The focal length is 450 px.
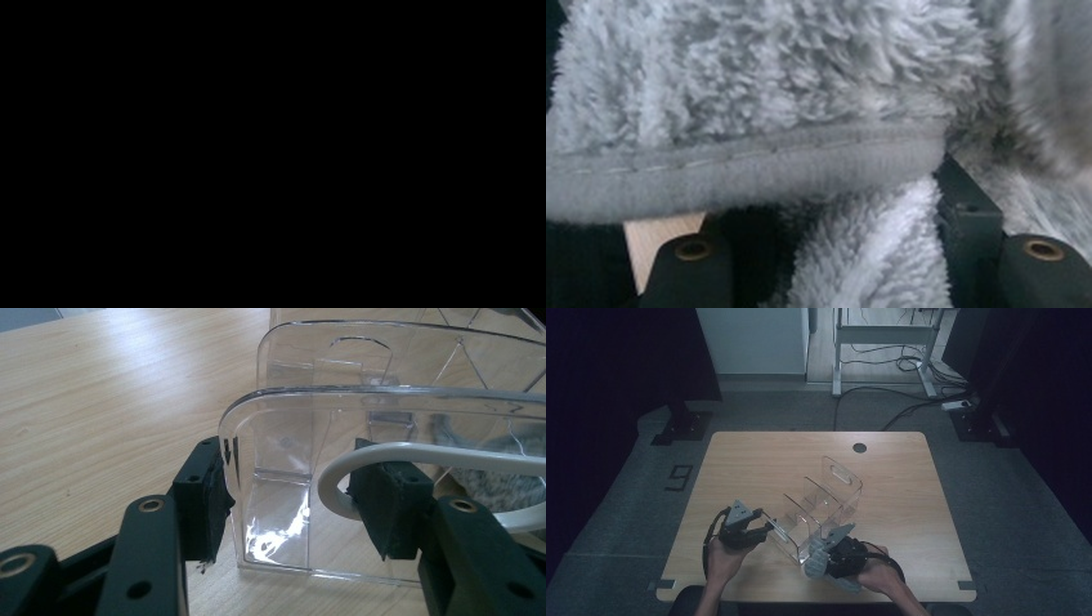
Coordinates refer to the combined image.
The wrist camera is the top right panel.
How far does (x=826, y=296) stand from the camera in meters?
0.070

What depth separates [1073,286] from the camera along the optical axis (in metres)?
0.063

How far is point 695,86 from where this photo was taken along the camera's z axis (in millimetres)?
67

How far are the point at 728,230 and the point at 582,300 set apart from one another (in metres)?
0.181

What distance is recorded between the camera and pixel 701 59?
67mm

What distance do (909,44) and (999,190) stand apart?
0.056m

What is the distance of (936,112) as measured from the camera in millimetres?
77

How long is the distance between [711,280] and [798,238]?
0.019 meters

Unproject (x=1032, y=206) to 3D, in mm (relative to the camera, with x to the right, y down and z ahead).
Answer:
(58, 15, 127)

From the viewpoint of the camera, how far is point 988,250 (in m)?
0.076

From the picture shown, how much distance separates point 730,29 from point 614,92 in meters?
0.021

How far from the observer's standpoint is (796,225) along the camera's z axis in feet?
0.264

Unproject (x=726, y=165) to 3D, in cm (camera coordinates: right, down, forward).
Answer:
(-1.4, 0.2, 6.7)

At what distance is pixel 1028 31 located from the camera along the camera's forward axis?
78 mm
